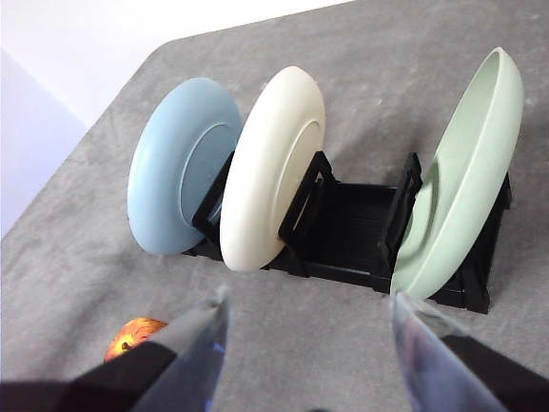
what length is the blue plate at (191,133)
No need to be exact.
about 8 inches
Which is closer to the camera if you compare the apple at (136,331) and the pale green plate at (463,179)?
the pale green plate
Which is the more faraway one, the white plate at (282,134) or the blue plate at (191,133)?
the blue plate
